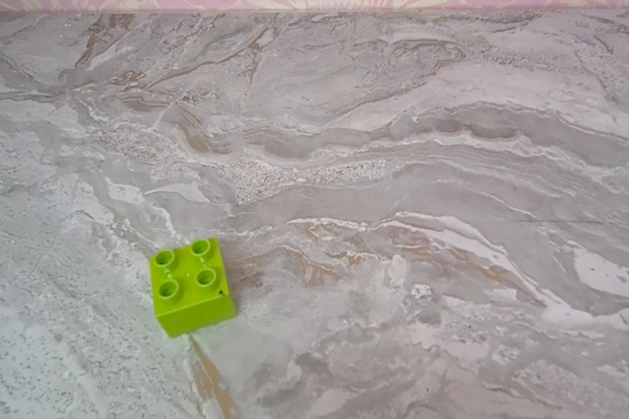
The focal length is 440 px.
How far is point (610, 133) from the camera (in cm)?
27.8
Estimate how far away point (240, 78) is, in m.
0.324
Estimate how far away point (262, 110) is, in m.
0.301
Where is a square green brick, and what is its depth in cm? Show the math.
Location: (186, 270)
Endpoints: (178, 248), (199, 328)
Apparent span = √((199 - 178)² + (328 - 248)²) = 83 px
Real span ≈ 3.5 cm
Distance = focal length · real span / apparent span = 440 · 3.5 / 83 = 18.6 cm
